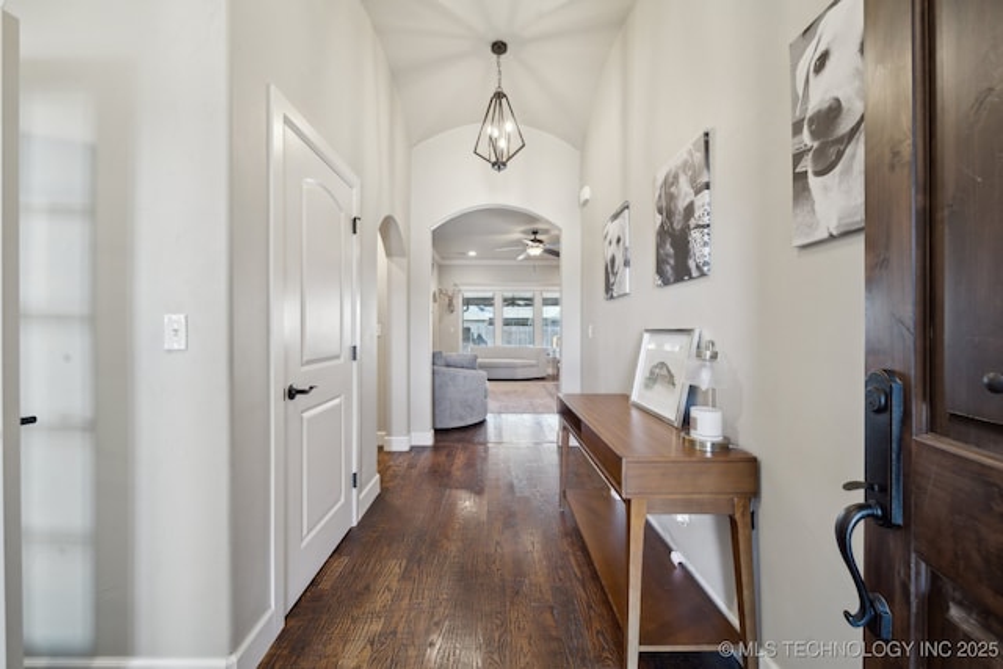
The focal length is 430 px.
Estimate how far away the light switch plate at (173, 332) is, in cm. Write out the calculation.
Edge pixels: (175, 313), (175, 351)
True span ~ 12.5 cm
Span in the image = 351 - 313 = 38 px
Distance from the camera = focal length * true span / span in the image = 430 * 12.5 / 38 = 141.4 cm
